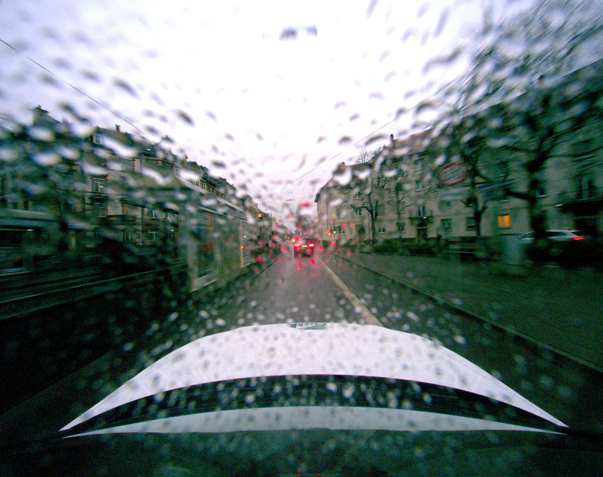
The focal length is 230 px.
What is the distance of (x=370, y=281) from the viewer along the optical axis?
25.8 feet

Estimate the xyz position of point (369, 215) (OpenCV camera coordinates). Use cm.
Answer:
(1067, -354, 3789)

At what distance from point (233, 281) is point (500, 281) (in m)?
8.06

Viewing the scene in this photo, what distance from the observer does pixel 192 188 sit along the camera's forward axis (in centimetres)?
499

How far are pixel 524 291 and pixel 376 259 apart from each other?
892 centimetres

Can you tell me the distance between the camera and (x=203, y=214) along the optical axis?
17.0ft

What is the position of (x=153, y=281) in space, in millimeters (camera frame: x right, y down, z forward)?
(-2396, 691, 3544)

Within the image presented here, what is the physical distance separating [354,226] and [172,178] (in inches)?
1420

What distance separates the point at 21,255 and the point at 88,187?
3076 cm

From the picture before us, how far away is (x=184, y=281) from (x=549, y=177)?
33614 millimetres

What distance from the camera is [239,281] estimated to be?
786 cm

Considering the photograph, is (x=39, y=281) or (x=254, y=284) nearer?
(x=254, y=284)

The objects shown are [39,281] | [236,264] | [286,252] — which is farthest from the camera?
[286,252]

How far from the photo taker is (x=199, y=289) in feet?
16.7

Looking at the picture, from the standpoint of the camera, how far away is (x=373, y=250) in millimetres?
22136

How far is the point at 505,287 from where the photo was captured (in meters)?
5.71

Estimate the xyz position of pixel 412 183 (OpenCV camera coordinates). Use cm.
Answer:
(282, -140, 596)

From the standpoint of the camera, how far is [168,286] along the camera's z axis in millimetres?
4100

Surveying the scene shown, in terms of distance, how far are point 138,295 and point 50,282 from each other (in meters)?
9.77

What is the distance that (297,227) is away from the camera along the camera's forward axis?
225ft

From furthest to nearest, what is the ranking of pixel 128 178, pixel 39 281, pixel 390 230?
pixel 390 230
pixel 39 281
pixel 128 178

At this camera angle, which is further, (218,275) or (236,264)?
(236,264)
